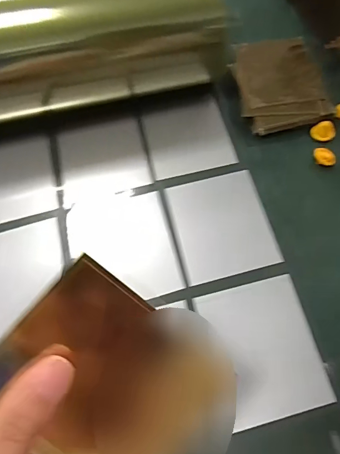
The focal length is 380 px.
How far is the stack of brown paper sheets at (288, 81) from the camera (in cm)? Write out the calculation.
Opposite edges: (270, 39), (291, 129)
Actual span ~ 10.0 cm
Apparent span = sqrt((291 - 270)**2 + (129 - 39)**2) = 92 px
Depth = focal length * actual span / apparent span = 380 * 10.0 / 92 = 41.3 cm
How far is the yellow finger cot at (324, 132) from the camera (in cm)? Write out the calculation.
Opposite edges: (309, 131), (336, 131)
Actual span ~ 2.7 cm
Apparent span = 336 - 309 = 27 px
Depth = focal length * actual span / apparent span = 380 * 2.7 / 27 = 38.0 cm
